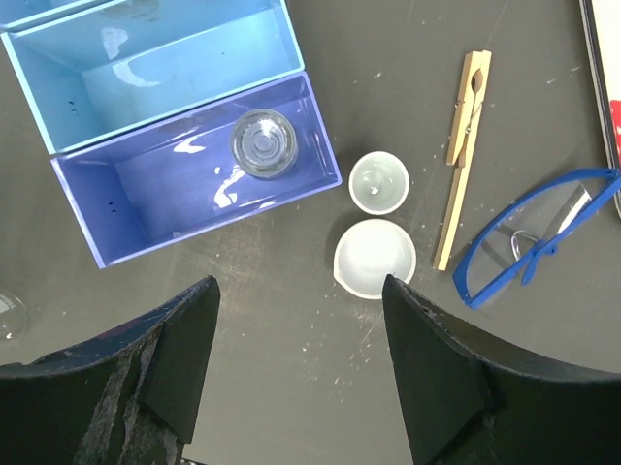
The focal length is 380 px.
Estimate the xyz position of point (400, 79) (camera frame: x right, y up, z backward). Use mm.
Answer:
(73, 127, -307)

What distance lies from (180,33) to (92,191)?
13.6 cm

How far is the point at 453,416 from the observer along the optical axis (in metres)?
0.080

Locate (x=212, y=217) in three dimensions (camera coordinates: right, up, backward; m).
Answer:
(-0.081, 0.015, -0.313)

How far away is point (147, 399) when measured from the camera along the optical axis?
0.268ft

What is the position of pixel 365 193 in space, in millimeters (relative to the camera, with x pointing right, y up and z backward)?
(43, 33, -298)

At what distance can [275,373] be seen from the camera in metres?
0.337

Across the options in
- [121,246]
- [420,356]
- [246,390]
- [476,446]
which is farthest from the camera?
[246,390]

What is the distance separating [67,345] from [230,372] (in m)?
0.143

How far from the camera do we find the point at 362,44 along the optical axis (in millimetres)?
303

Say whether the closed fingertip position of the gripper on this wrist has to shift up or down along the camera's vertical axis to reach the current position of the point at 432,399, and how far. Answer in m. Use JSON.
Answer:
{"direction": "down", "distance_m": 0.020}

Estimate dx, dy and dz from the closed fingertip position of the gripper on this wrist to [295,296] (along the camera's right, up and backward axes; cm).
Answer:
(-0.9, -3.3, -17.9)

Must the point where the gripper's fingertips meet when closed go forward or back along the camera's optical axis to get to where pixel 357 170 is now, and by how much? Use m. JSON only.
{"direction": "forward", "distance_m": 0.131}

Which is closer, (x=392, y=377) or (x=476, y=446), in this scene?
(x=476, y=446)

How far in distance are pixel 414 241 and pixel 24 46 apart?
1.009 feet

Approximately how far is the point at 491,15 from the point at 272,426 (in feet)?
1.306

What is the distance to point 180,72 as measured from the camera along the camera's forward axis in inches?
11.67

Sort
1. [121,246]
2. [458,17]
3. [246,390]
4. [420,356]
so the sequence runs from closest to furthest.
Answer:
[420,356] → [121,246] → [458,17] → [246,390]

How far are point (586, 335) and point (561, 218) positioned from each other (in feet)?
0.374

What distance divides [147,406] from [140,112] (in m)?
0.275

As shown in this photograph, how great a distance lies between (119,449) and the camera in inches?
2.78

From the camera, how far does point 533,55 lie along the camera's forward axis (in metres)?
0.308

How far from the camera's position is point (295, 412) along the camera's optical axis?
343 millimetres

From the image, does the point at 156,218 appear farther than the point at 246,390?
No

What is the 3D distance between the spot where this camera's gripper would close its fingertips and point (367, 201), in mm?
159

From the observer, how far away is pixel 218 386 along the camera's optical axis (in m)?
0.337

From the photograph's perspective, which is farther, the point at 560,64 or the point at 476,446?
the point at 560,64
